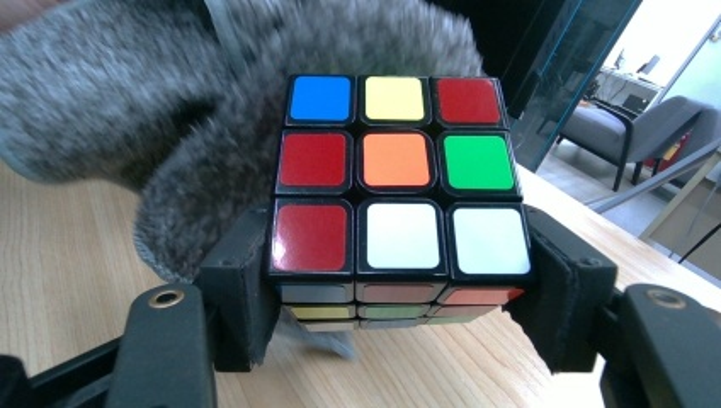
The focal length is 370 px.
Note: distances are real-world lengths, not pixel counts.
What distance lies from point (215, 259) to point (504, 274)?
5.7 centimetres

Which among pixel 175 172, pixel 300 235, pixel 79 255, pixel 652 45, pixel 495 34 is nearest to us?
pixel 300 235

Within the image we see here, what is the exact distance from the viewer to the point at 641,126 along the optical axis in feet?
8.835

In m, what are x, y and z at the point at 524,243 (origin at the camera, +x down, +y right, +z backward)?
(0.009, 0.036, -0.079)

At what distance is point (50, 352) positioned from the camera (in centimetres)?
15.2

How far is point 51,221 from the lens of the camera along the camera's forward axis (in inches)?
8.19

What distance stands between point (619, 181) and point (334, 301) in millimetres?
3320

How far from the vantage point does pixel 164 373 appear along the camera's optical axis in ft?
0.158

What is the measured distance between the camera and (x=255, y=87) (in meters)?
0.129

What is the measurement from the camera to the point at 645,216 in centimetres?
248.6

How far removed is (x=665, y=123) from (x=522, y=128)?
1.715 meters

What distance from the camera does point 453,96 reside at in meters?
0.096

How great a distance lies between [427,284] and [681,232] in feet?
5.293

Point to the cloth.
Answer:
(118, 94)

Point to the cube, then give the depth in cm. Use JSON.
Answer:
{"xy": [395, 160], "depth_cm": 8.9}

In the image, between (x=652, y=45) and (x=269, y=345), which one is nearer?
(x=269, y=345)

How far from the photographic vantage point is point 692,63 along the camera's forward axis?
11.344 feet

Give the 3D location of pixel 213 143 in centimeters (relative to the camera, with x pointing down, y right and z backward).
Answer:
(-2.2, -5.3, -13.3)

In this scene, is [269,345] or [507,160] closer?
[507,160]
